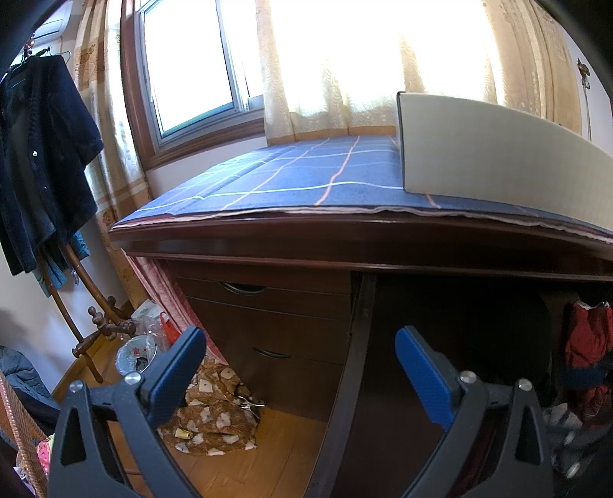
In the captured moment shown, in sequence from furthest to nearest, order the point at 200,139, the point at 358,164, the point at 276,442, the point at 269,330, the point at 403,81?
the point at 200,139, the point at 276,442, the point at 403,81, the point at 269,330, the point at 358,164

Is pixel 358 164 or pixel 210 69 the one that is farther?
pixel 210 69

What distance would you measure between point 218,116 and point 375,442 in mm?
1040

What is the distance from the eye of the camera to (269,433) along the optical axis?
0.611m

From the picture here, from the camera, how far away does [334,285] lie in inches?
9.91

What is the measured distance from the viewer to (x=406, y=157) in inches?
6.28

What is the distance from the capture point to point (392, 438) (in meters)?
0.108

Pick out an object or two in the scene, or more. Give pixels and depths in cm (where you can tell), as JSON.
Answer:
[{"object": "white board", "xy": [494, 157]}, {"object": "blue checked cloth", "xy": [298, 181], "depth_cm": 24.7}, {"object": "brown patterned cloth", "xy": [213, 414], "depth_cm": 59.4}]

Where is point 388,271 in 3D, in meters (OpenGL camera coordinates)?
(0.072, -0.007, -0.183)

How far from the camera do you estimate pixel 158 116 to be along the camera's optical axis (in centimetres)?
86.0

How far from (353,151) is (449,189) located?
0.831 feet

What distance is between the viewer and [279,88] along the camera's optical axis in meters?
0.568

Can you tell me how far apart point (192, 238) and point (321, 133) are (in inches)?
22.89

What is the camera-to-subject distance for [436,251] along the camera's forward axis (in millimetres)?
154

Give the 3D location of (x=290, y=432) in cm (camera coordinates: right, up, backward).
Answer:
(-3.0, -54.8, -60.9)

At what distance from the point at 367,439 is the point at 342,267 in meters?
0.136

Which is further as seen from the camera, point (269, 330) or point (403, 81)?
point (403, 81)

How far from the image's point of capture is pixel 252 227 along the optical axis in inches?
7.47
